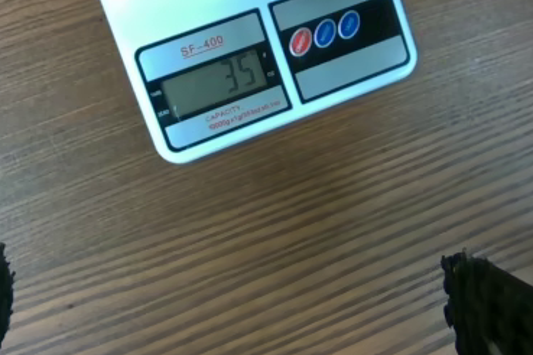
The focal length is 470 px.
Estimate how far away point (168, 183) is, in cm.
25.2
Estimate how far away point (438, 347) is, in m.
0.267
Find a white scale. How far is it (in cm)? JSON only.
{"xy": [259, 39], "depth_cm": 24.3}
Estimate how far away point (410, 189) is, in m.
0.271
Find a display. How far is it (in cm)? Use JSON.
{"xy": [224, 80], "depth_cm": 24.1}
